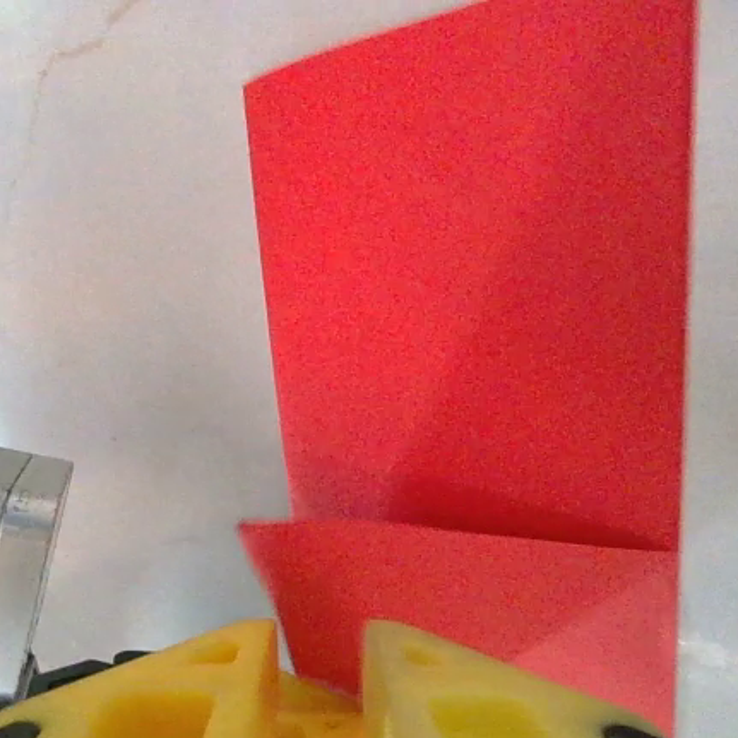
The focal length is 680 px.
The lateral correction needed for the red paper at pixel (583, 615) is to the right.
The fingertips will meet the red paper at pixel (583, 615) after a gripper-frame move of 0.053 m right, 0.025 m down and 0.034 m forward.
